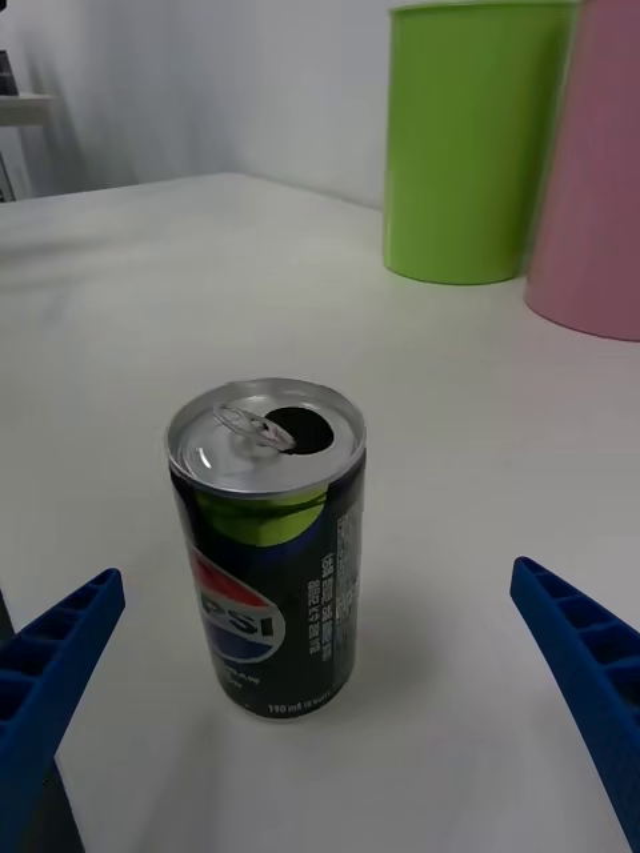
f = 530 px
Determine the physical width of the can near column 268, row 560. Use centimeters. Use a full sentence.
From the image, the width of the can near column 268, row 560 is estimated at 4.8 centimeters.
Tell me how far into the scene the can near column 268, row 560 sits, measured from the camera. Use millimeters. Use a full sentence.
Along the camera's viewing axis, the can near column 268, row 560 is 126 millimeters out.
